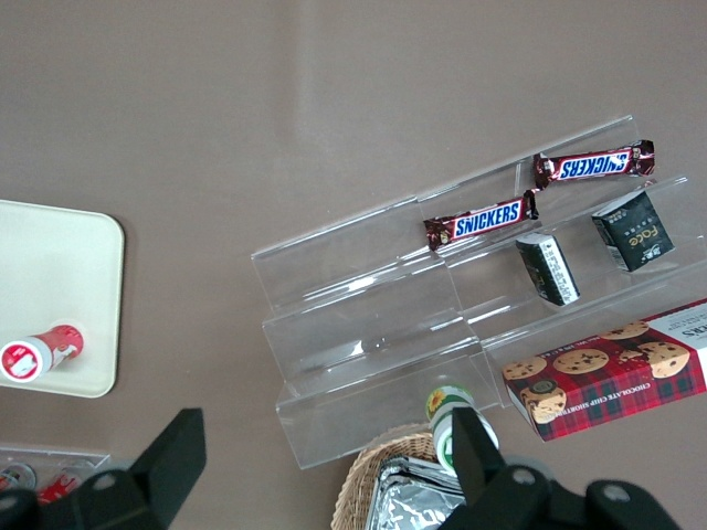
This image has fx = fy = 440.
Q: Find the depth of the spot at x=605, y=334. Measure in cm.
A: about 49.5 centimetres
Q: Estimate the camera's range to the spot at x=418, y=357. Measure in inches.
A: about 20.0 inches
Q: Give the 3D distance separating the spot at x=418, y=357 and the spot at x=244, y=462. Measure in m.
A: about 0.301 metres
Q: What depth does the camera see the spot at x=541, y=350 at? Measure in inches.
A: about 21.1 inches
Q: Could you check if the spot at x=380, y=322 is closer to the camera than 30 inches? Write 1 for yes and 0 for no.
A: 1
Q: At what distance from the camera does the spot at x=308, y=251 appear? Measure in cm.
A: about 57.0 centimetres
